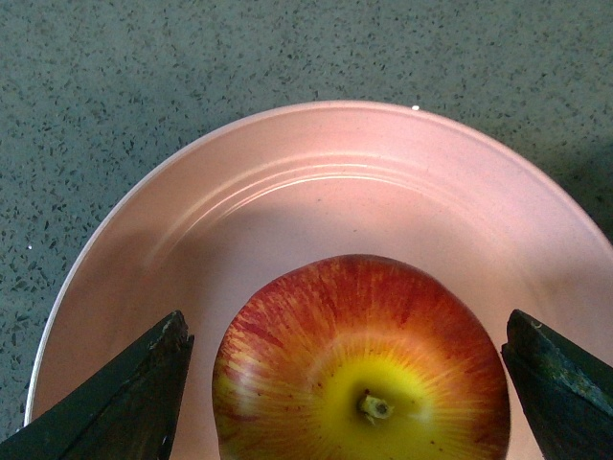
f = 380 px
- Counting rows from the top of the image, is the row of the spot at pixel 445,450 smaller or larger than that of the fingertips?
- larger
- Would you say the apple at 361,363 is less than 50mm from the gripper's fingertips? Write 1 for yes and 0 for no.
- 1
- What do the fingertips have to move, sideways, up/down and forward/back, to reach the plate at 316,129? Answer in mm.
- 5mm left / 30mm up / 75mm forward
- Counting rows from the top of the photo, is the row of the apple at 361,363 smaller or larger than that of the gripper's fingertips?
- larger
